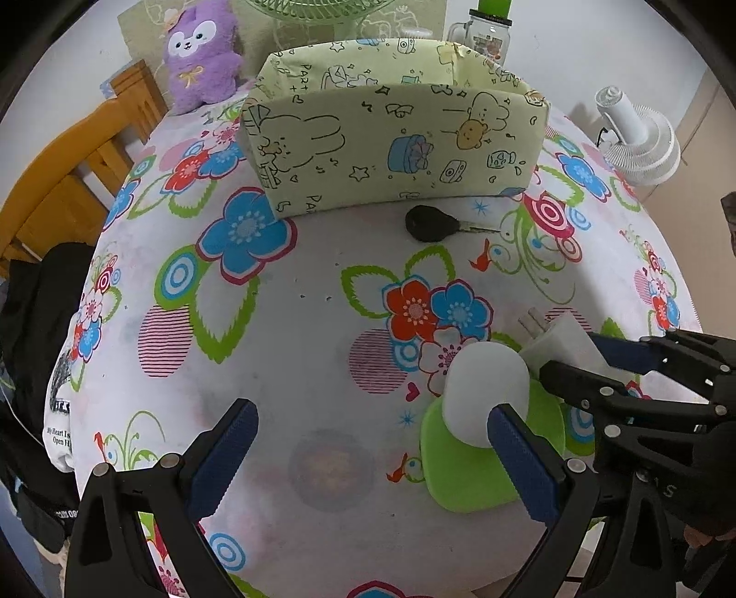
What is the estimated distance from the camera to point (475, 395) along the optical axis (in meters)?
0.13

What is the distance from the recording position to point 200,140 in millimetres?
255

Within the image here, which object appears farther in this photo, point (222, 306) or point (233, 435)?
point (222, 306)

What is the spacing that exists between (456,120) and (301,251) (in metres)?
0.13

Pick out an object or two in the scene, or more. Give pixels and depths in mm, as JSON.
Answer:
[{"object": "flowered tablecloth", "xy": [294, 331], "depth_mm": 166}, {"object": "pale green cartoon-printed fabric box", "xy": [395, 152], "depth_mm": 152}]

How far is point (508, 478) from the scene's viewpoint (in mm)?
125

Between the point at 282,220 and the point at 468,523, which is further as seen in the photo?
the point at 282,220

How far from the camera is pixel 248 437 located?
10.0cm

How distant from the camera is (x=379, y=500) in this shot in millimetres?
132

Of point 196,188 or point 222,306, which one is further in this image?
point 196,188

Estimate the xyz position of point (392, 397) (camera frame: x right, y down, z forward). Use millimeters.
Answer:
(12, 42, 152)

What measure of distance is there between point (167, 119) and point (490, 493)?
2.122 feet

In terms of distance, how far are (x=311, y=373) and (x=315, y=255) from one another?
80 mm

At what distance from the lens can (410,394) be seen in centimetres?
15.3

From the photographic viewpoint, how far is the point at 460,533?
12.2 cm

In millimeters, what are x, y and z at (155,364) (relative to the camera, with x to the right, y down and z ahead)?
(-154, 31, 157)

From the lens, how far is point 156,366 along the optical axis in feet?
0.51

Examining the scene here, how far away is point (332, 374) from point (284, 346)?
0.03 metres
